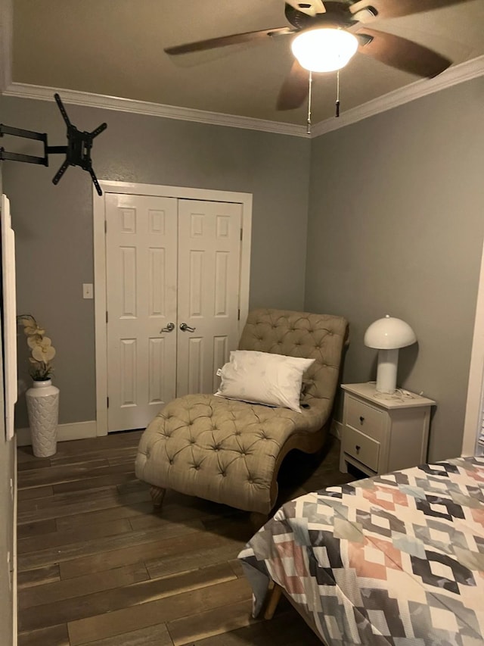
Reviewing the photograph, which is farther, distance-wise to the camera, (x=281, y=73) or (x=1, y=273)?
(x=281, y=73)

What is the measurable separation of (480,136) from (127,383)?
293cm

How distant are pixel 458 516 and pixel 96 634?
144cm

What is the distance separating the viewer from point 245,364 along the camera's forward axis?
10.6 feet

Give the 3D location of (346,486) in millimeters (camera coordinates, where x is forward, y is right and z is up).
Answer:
(1847, 412, -643)

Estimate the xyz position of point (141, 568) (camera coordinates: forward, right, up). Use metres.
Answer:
(2.20, -0.47, -1.15)

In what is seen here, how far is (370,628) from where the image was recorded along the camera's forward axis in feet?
4.25

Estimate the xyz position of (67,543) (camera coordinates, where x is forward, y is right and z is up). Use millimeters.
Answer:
(2367, -879, -1110)

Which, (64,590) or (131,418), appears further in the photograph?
(131,418)

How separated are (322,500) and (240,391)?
1.43 m

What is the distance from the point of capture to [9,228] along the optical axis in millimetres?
1796

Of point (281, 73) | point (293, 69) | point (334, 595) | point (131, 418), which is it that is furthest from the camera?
point (131, 418)

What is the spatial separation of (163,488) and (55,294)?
5.53 ft

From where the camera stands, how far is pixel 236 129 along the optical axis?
12.5 feet

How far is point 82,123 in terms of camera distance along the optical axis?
3.35 metres

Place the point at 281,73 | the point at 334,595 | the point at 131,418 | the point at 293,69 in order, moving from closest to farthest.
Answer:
the point at 334,595
the point at 293,69
the point at 281,73
the point at 131,418

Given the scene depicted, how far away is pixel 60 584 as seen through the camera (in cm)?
208

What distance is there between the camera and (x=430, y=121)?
9.45ft

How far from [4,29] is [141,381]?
2488mm

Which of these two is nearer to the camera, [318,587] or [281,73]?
[318,587]

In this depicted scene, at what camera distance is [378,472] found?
2.84 m

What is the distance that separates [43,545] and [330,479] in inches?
69.1

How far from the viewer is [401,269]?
10.3 feet
